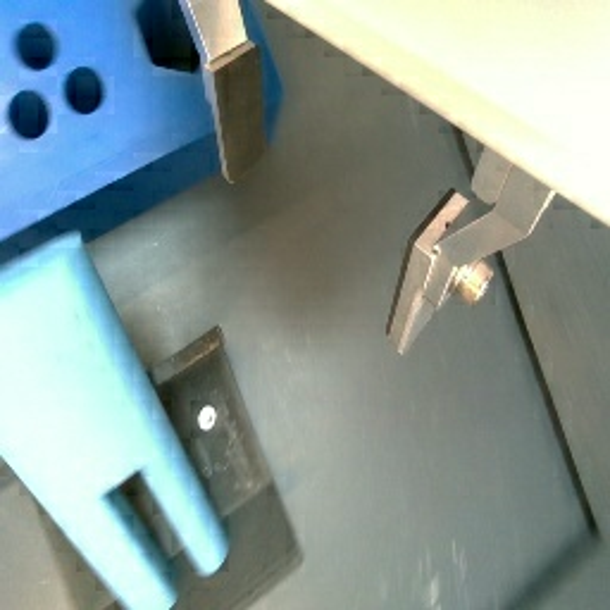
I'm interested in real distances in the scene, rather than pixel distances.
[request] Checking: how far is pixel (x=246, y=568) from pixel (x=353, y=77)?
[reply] 25.1 cm.
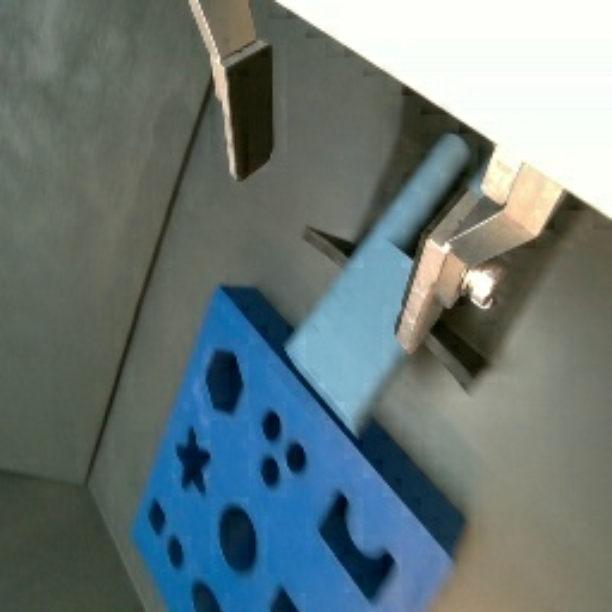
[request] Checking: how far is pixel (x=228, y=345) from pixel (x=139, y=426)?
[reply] 21.9 cm.
